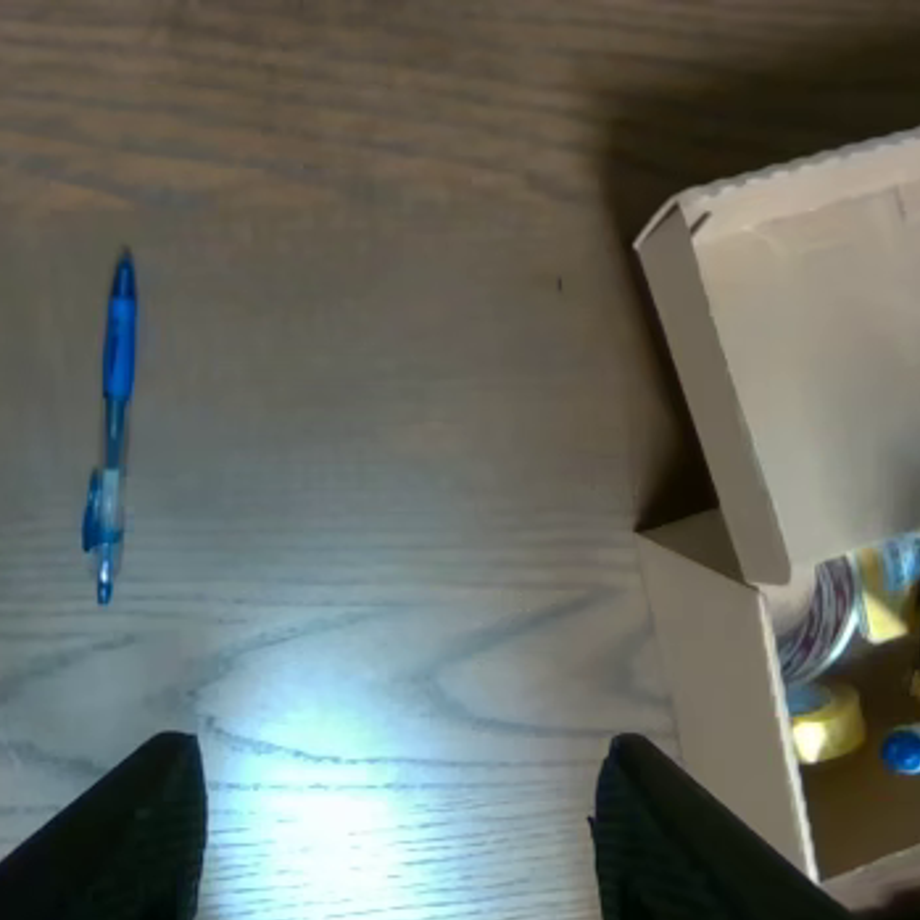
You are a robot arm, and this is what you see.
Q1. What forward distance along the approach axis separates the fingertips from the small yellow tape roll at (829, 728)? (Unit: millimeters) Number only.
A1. 231

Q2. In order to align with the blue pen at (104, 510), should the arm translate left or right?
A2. left

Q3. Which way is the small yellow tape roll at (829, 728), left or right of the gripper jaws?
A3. right

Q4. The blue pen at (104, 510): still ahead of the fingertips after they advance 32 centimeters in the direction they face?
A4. No

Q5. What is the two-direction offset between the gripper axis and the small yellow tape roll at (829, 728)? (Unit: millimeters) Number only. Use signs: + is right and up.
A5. 201, -205

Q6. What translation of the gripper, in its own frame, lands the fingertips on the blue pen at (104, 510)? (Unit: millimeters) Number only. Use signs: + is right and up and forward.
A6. -121, -99, 246

